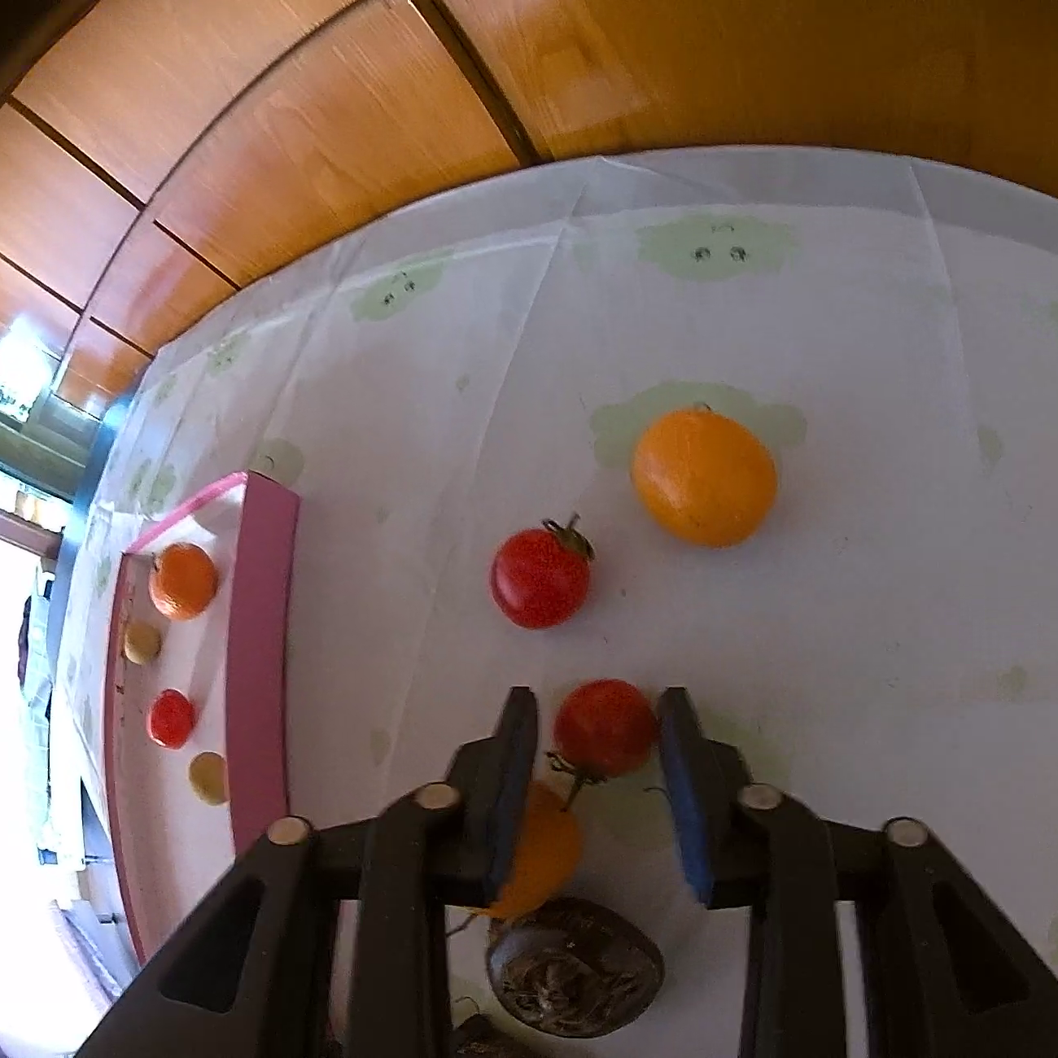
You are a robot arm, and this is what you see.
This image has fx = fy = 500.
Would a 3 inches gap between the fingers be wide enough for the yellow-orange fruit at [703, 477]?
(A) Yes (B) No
A
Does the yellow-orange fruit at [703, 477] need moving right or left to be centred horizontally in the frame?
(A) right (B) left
B
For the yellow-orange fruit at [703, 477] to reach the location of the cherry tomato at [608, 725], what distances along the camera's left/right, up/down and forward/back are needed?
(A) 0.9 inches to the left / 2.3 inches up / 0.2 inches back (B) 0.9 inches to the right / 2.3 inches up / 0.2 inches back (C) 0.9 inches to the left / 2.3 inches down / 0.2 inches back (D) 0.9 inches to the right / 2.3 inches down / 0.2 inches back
C
